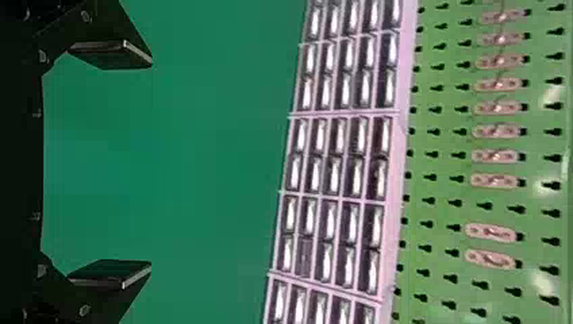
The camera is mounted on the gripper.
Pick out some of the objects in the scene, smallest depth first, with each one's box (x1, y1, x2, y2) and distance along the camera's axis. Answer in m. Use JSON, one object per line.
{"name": "shiny metal part", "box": [366, 251, 380, 294], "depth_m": 0.500}
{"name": "green pegboard", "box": [393, 0, 572, 324], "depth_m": 0.555}
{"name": "shiny metal part", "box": [323, 201, 338, 240], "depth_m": 0.555}
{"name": "shiny metal part", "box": [284, 197, 297, 232], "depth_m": 0.592}
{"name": "shiny metal part", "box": [312, 119, 327, 153], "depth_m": 0.592}
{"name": "shiny metal part", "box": [288, 155, 303, 190], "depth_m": 0.599}
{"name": "shiny metal part", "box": [320, 76, 332, 109], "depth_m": 0.604}
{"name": "shiny metal part", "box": [295, 119, 309, 151], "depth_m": 0.614}
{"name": "shiny metal part", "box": [301, 78, 314, 111], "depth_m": 0.625}

